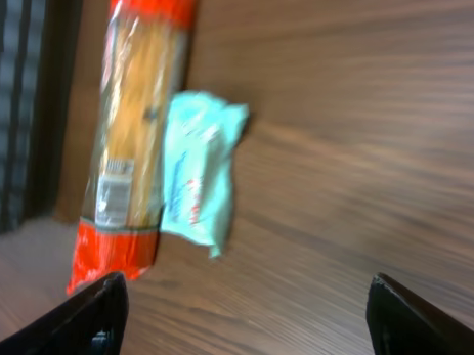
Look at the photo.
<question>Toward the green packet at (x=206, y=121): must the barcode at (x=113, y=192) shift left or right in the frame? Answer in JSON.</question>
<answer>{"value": "right"}</answer>
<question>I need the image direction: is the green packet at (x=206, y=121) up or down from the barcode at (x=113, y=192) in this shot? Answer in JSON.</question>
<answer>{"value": "up"}</answer>
